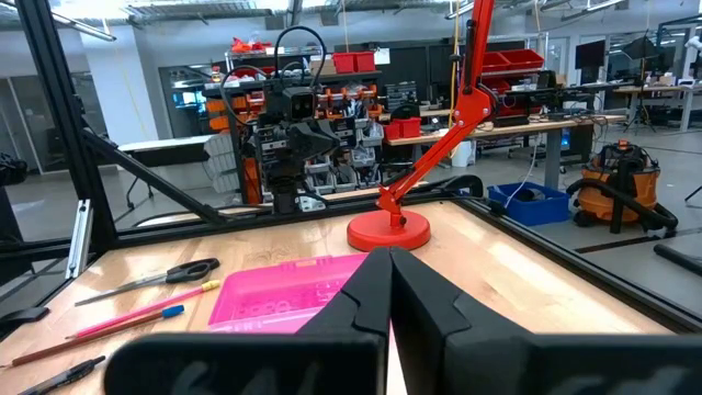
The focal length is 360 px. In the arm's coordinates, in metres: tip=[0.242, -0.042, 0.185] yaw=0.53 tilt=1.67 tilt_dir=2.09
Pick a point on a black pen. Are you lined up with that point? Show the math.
Black pen: pixel (83, 368)
Spot straight below the gripper: below the image
Offset right in the image ≈ -0.303 m
Offset up in the image ≈ 0.203 m
Image right, in the arm's axes = (cos(yaw), sin(yaw)) = (cos(0.53), sin(0.53)) = (0.863, 0.506)
Image up, in the arm's axes = (-sin(yaw), cos(yaw)) = (-0.506, 0.863)
Move = offset right × image right + offset up × image up = -0.303 × (0.863, 0.506) + 0.203 × (-0.506, 0.863) = (-0.364, 0.022) m
New position = tip + move = (0.242, -0.042) + (-0.364, 0.022) = (-0.122, -0.020) m
Length of the move = √((-0.364)² + 0.022²) = 0.365 m
Lined up (within 0.02 m)? 0.365 ≥ 0.02, so no
